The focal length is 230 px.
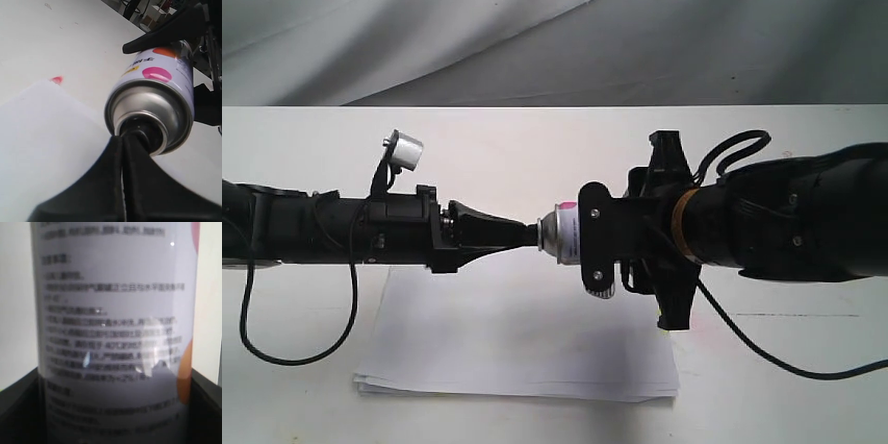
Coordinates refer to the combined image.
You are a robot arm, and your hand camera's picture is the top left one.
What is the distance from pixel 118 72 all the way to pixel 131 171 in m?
0.360

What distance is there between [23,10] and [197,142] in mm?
393

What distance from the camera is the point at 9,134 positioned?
22.8cm

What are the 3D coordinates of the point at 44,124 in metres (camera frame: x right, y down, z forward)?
(-0.073, 0.015, 0.257)

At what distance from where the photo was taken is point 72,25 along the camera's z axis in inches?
18.95

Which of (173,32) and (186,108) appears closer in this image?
(186,108)

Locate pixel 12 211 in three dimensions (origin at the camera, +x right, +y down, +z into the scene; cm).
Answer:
(-7.5, 7.7, 18.5)

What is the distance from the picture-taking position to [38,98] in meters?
0.281

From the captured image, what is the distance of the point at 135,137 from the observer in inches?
4.48

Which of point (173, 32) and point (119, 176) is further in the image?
point (173, 32)

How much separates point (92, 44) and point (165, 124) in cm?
36.8

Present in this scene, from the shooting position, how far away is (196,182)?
317mm

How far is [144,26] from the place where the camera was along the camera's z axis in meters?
3.453

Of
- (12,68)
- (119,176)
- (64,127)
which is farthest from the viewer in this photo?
(12,68)

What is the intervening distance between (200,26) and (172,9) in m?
3.600

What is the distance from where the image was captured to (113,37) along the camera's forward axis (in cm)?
54.1

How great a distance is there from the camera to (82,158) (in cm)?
25.0
